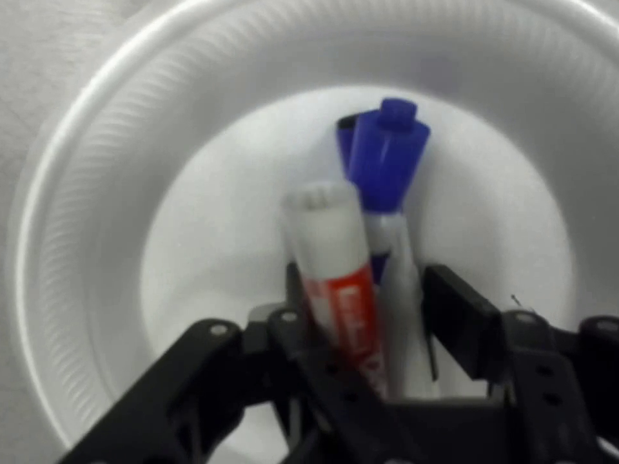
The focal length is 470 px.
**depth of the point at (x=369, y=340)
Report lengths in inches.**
5.3 inches

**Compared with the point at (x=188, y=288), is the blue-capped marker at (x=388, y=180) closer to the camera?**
Yes

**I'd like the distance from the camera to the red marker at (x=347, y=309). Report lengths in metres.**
0.131 metres

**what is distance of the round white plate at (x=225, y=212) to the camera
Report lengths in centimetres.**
16.2 centimetres

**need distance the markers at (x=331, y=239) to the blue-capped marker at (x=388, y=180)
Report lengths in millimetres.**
26 millimetres

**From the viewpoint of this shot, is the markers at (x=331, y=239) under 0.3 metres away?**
Yes

